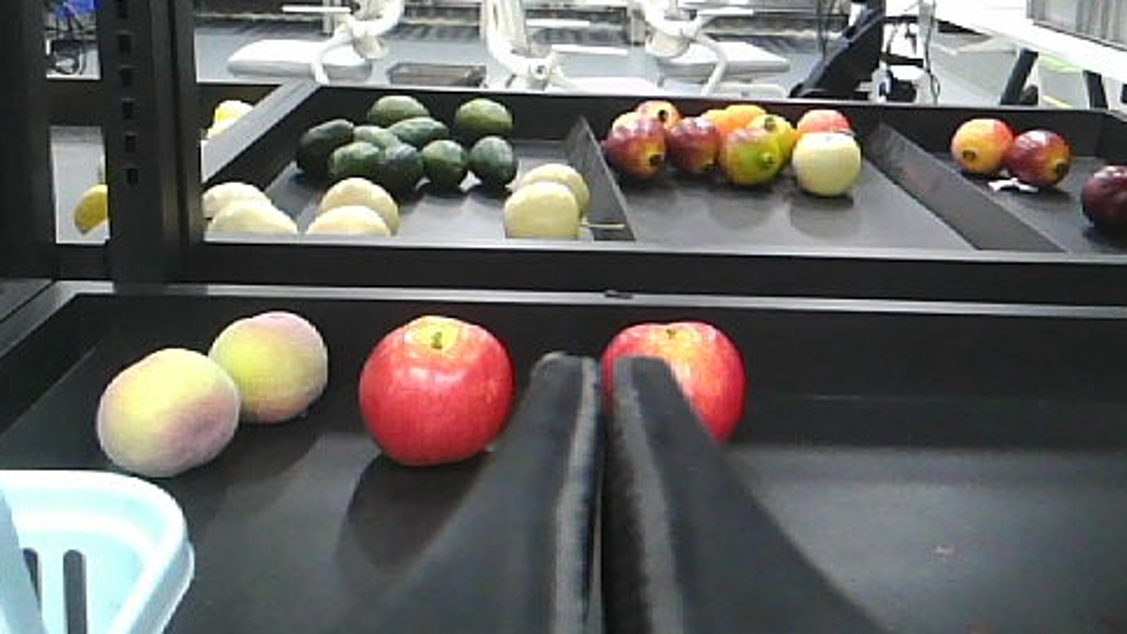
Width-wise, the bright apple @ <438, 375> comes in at 97mm.
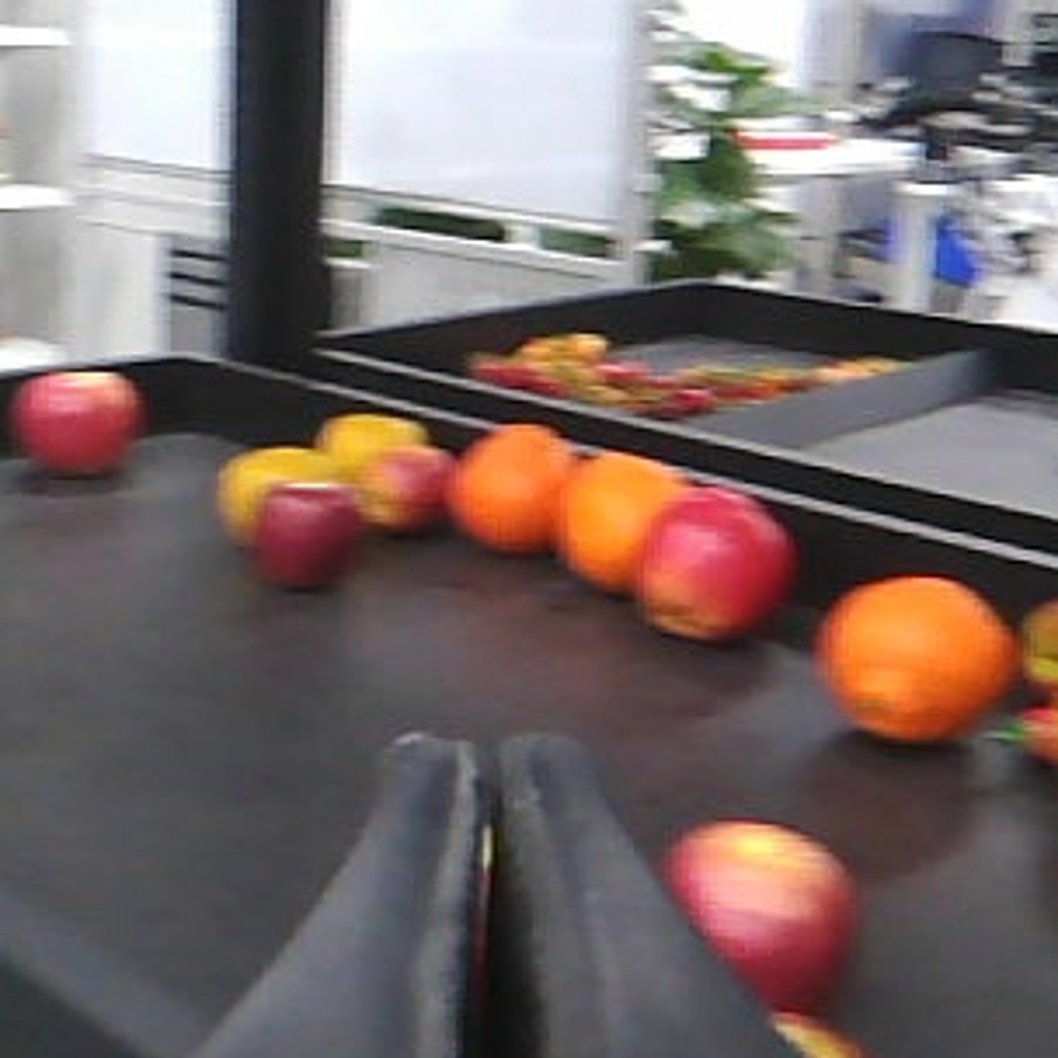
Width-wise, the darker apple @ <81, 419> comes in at 107mm.
